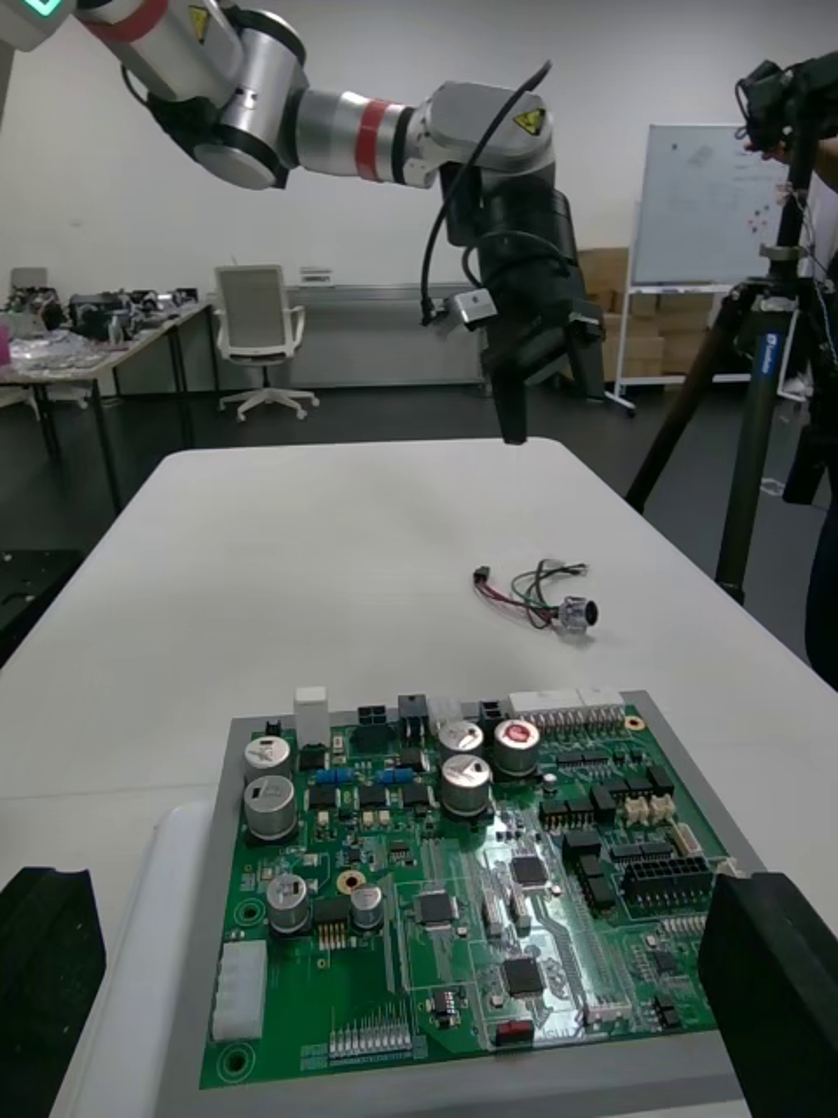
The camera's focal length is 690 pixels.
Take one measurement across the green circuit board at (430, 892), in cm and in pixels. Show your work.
True span ≈ 16.4 cm
Opposite edges: (226, 912), (720, 865)
Span in pixels = √((720 - 226)² + (912 - 865)²) = 496 px
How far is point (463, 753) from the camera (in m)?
0.262
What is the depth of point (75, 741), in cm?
51.7
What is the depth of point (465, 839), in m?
0.243
